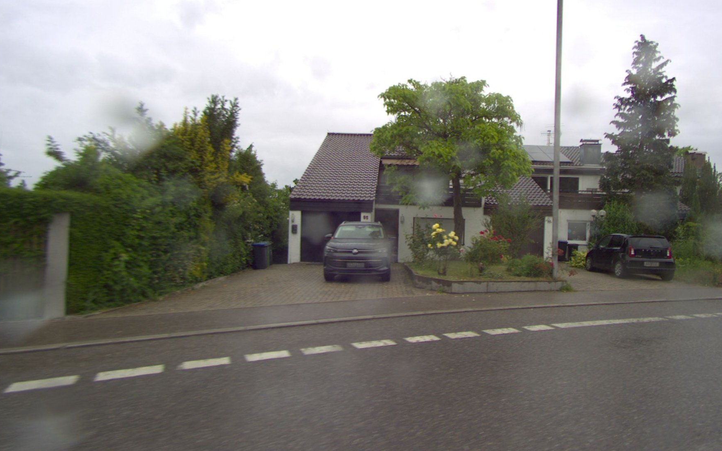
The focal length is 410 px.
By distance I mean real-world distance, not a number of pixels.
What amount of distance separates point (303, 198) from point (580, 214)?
15240mm

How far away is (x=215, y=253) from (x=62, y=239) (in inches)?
230

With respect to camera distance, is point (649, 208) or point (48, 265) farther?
point (649, 208)

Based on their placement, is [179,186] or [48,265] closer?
[48,265]

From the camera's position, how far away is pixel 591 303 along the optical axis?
321 inches

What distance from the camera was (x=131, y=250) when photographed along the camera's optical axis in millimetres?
7624

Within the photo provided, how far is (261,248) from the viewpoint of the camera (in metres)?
14.9

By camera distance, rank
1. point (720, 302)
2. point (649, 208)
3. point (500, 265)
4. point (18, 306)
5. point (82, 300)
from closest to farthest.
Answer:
point (18, 306)
point (82, 300)
point (720, 302)
point (500, 265)
point (649, 208)

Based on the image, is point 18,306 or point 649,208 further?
point 649,208

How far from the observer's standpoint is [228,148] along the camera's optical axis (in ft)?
38.0

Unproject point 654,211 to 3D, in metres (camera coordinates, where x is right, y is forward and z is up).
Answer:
(13.81, 18.69, 0.65)

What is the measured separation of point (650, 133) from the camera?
19602 millimetres

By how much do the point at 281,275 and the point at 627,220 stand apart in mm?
16509

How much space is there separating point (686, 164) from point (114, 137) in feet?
94.9

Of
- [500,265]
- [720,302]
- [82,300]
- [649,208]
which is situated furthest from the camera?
[649,208]

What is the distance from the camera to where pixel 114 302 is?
7.13 metres

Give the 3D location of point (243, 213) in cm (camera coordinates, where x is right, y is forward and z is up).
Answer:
(-436, 1530, 41)

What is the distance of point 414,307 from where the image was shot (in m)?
7.12

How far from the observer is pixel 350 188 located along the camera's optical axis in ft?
56.6

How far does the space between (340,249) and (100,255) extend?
527cm

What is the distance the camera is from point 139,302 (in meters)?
7.51

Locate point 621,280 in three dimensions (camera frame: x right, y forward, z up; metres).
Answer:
(7.59, 11.55, -1.54)

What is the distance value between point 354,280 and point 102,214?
5.62m
